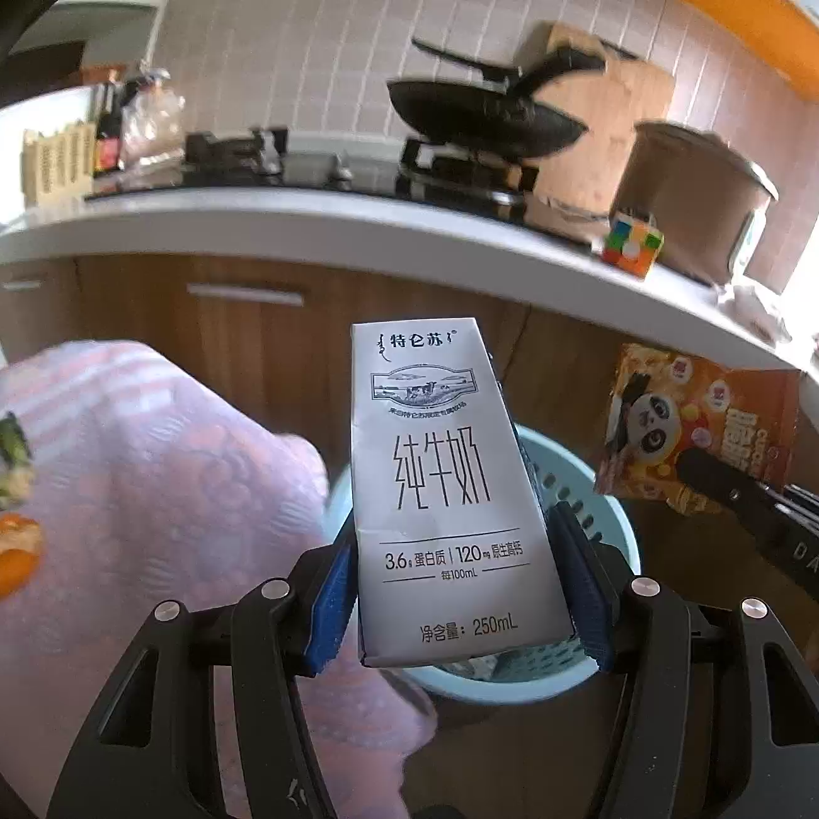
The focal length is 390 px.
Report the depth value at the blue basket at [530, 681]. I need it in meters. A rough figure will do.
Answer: 0.21
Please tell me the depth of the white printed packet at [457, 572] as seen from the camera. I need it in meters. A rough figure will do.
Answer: 0.10
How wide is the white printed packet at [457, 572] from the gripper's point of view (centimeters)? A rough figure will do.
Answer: 5
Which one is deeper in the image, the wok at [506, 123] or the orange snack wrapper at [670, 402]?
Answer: wok
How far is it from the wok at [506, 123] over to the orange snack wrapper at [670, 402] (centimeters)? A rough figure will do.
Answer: 40
